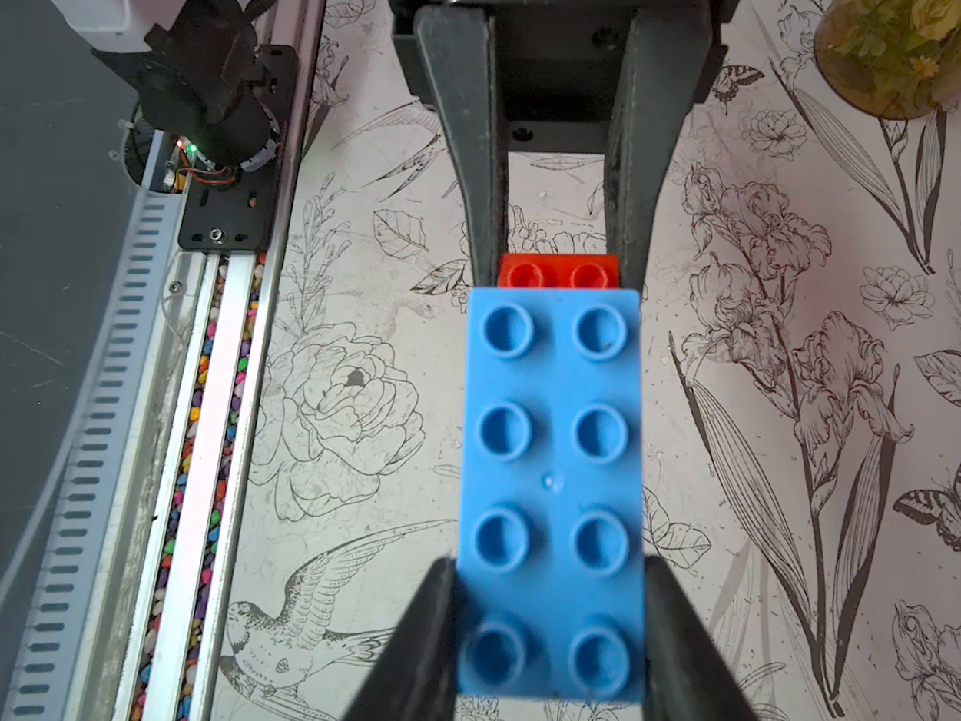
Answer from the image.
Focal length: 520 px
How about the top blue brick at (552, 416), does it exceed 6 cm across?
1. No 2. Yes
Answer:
1. No
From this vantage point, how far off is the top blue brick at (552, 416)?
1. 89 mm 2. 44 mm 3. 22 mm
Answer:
1. 89 mm
